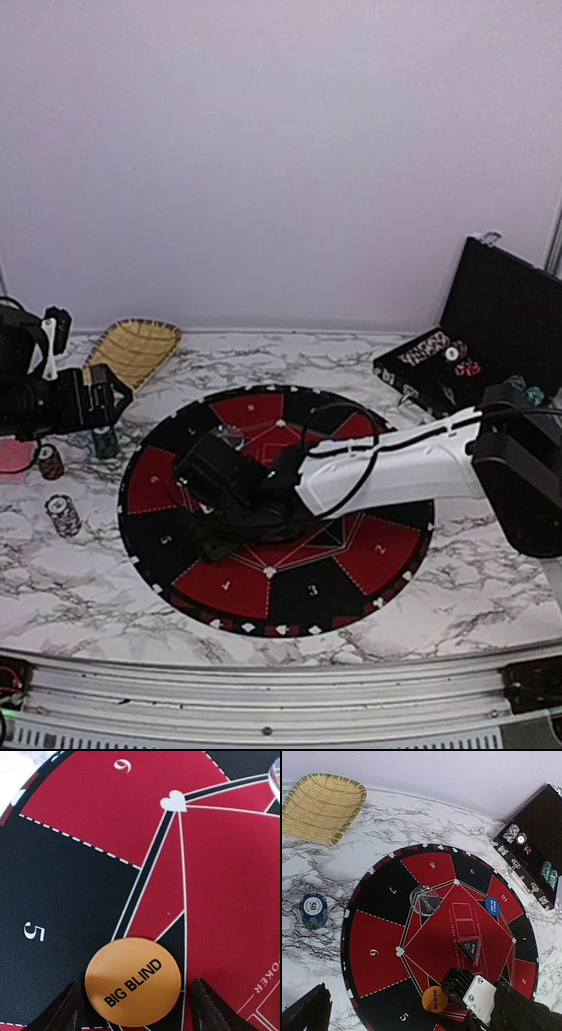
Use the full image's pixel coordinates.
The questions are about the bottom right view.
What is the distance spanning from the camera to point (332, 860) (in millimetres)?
333

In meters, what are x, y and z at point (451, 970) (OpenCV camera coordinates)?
(0.036, 0.094, 0.220)

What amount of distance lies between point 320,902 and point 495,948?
0.356 m

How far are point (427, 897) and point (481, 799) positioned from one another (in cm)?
42.8

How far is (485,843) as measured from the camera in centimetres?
56.1

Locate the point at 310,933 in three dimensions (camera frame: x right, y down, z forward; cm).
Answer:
(-17.1, 6.5, 26.5)

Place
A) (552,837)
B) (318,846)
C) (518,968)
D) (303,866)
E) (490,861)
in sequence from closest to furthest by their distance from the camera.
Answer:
(303,866), (318,846), (518,968), (490,861), (552,837)

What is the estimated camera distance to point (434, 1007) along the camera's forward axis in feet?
0.947

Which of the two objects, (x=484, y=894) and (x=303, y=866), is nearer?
(x=303, y=866)

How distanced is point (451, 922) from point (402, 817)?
27.4 centimetres

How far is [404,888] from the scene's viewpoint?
37.0cm

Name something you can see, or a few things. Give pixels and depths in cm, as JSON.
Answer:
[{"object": "mat", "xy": [374, 952], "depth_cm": 29.4}]

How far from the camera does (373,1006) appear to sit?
255 millimetres

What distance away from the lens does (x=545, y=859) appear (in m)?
0.658

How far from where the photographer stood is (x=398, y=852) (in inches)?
15.83

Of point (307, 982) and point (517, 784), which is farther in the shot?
point (517, 784)

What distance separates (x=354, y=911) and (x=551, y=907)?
57.8 cm

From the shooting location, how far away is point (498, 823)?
0.672m
